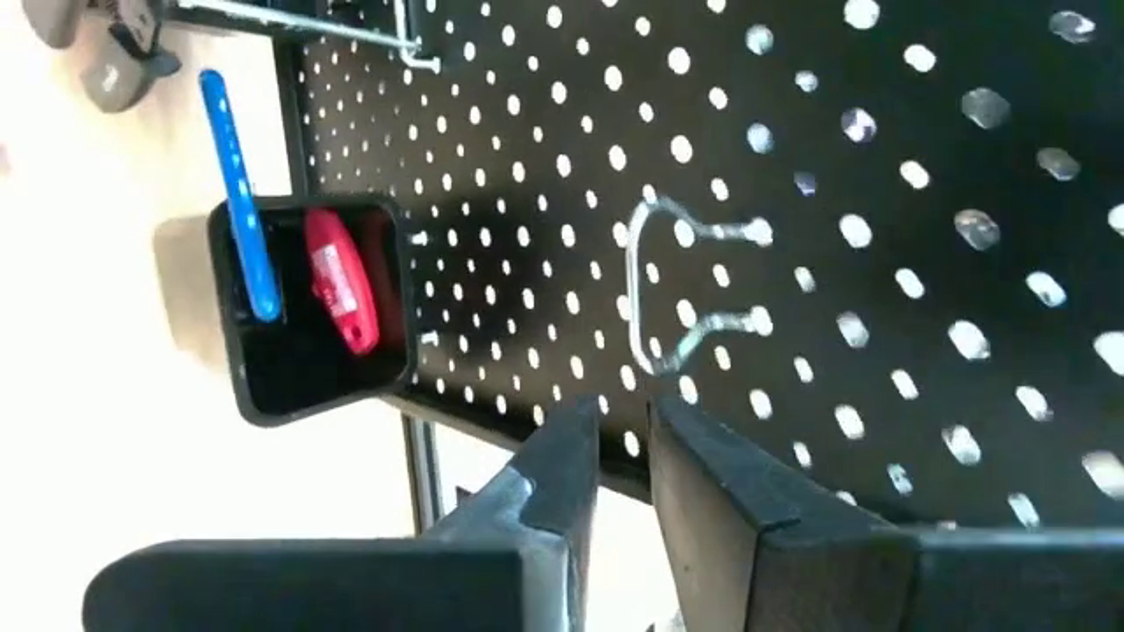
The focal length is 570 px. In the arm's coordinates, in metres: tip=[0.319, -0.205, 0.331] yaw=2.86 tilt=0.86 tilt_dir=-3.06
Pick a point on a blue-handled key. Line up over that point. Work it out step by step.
Blue-handled key: pixel (236, 199)
Spot straight below the gripper: (252, 333)
Error right in the picture ≈ -0.013 m
Error up in the picture ≈ 0.053 m
Picture right, in the arm's axes = (cos(yaw), sin(yaw)) = (cos(2.86), sin(2.86)) = (-0.961, 0.278)
Picture up, in the arm's axes = (-sin(yaw), cos(yaw)) = (-0.278, -0.961)
Move = error right · picture right + error up · picture up = -0.013 · (-0.961, 0.278) + 0.053 · (-0.278, -0.961) = (-0.002, -0.055) m
Target = tip + move = (0.319, -0.205) + (-0.002, -0.055) = (0.317, -0.260) m
Length of the move = √((-0.002)² + (-0.055)²) = 0.055 m
Lined up before the move (within 0.02 m)? 0.055 ≥ 0.02, so no
